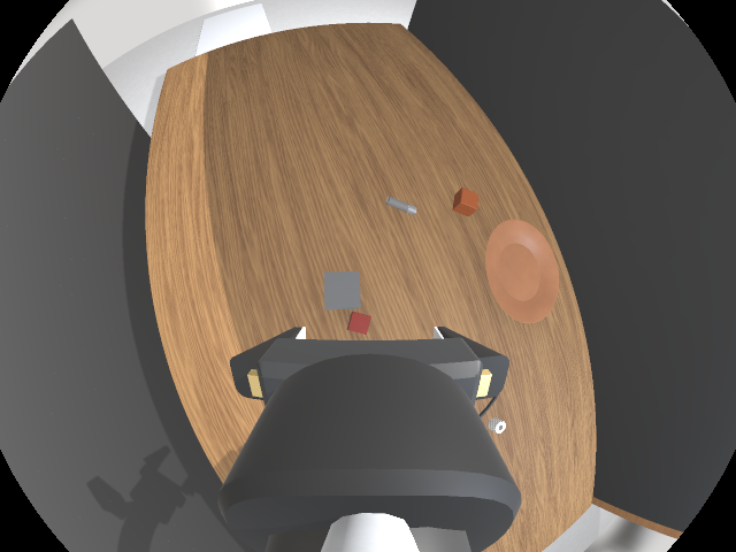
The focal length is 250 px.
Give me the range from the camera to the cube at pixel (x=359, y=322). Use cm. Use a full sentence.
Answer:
In camera coordinates, the cube at pixel (x=359, y=322) has a depth of 33.3 cm.
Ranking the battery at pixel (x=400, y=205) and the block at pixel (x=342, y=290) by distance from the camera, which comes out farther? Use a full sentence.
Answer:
Comparing the block at pixel (x=342, y=290) and the battery at pixel (x=400, y=205), the more distant object is the battery.
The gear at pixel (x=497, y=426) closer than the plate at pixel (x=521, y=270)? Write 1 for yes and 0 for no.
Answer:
1
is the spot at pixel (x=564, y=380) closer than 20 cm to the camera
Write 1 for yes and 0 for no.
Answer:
0
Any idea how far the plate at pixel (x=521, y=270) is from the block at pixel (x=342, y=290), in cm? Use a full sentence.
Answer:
Measured point to point, the plate at pixel (x=521, y=270) and the block at pixel (x=342, y=290) are 33.6 cm apart.
